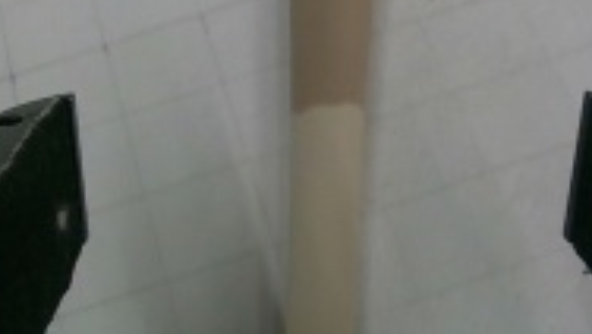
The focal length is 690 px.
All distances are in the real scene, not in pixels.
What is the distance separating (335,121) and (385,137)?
1.2 cm

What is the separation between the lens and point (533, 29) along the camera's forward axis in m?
0.157

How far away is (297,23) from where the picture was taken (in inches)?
6.14

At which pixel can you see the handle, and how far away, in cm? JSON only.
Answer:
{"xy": [332, 17], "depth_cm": 15.3}

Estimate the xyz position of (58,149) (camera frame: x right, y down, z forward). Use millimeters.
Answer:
(-34, -2, 95)

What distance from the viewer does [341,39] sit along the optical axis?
0.497ft

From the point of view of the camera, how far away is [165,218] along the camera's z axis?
14.7 centimetres

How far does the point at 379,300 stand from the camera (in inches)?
5.53

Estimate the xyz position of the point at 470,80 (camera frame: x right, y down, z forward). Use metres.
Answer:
(0.039, -0.020, 0.154)

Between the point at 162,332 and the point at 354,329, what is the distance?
3.8cm

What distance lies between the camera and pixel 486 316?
0.139 metres

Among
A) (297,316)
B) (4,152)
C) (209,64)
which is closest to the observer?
(4,152)

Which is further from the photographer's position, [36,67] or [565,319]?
[36,67]

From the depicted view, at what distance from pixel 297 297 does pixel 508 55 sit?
0.236 ft

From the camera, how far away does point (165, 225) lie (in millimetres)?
147

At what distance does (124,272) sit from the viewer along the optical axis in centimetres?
14.4

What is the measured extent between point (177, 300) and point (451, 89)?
7.5 cm

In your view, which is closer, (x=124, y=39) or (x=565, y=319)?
(x=565, y=319)
